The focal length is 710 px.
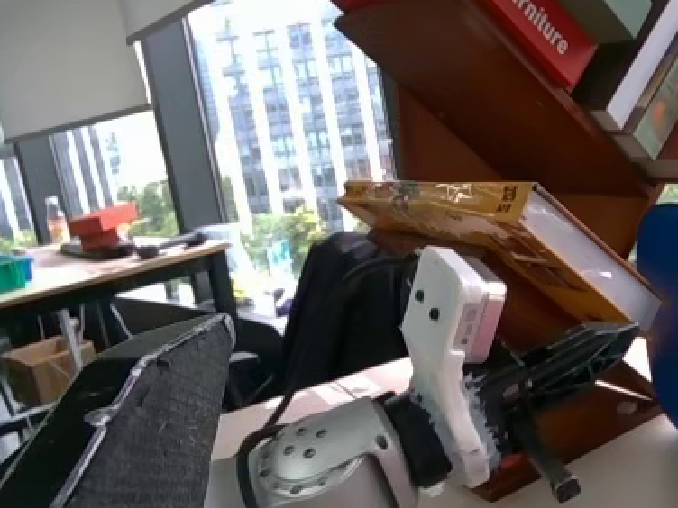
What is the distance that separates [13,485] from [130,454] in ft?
0.04

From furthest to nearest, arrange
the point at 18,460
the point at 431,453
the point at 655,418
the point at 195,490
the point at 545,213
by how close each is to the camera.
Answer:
the point at 655,418 > the point at 545,213 > the point at 431,453 > the point at 195,490 > the point at 18,460

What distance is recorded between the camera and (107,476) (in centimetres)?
6.9

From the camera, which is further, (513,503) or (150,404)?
(513,503)

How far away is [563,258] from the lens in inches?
15.75

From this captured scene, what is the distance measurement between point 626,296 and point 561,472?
0.438 ft

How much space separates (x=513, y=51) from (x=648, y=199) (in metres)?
0.17

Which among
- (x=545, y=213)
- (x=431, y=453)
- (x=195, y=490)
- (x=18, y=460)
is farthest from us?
(x=545, y=213)

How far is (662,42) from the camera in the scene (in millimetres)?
463

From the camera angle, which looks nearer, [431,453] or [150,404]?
[150,404]

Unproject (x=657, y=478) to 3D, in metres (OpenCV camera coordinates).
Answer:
(0.205, 0.145, 0.438)

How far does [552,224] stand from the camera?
396mm

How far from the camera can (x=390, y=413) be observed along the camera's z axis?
0.34m

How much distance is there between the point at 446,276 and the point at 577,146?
24.6 centimetres

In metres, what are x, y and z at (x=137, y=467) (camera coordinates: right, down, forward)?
(-0.020, 0.022, 0.075)

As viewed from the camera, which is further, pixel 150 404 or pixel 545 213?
pixel 545 213

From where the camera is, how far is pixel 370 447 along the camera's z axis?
0.32 meters

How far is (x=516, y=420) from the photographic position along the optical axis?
1.135 feet

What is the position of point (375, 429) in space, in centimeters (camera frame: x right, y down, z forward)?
(1.7, 8.0, 32.2)

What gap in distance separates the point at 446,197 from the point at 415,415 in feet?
0.51

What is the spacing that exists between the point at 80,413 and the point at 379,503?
27.1 cm

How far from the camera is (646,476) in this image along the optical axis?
0.44m

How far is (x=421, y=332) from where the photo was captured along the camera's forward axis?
33.7 cm
